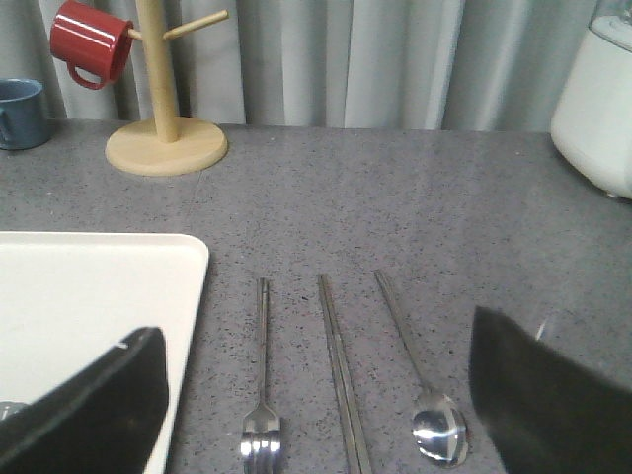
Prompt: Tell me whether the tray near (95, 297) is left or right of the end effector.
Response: left

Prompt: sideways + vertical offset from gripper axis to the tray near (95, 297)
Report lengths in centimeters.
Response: 18.5 left, then 12.6 down

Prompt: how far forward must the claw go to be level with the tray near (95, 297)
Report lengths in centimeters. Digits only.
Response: 25.8

